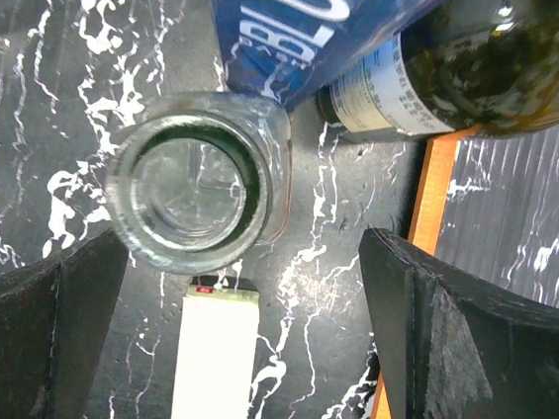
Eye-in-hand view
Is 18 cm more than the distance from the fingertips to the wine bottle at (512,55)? Yes.
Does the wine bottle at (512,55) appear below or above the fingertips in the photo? Above.
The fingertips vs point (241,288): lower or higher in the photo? Higher.
